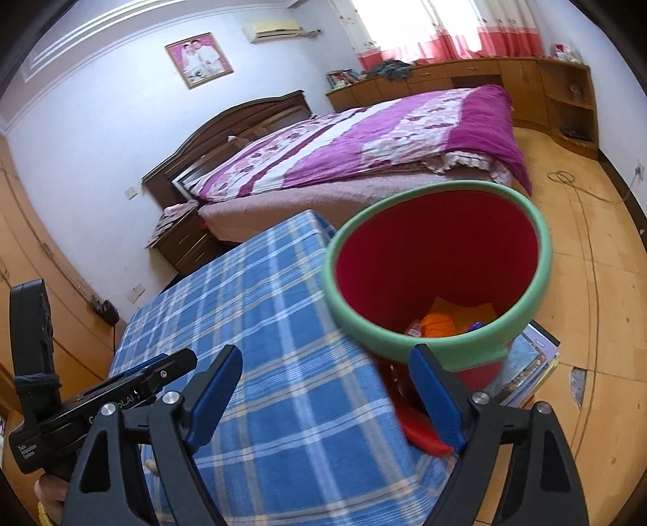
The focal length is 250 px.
**Question:** the depth at the surface at column 284, row 173?
[A] 450.1 centimeters [B] 216.3 centimeters [C] 104.0 centimeters
**Answer:** [C] 104.0 centimeters

**Question:** I'm trying to tell which is farther from the camera, the surface at column 161, row 119 or the surface at column 272, row 202.
[A] the surface at column 161, row 119 [B] the surface at column 272, row 202
**Answer:** [A] the surface at column 161, row 119

**Question:** Please determine whether the surface at column 163, row 360 is closer to the camera than the surface at column 433, row 94.
[A] Yes [B] No
**Answer:** [A] Yes

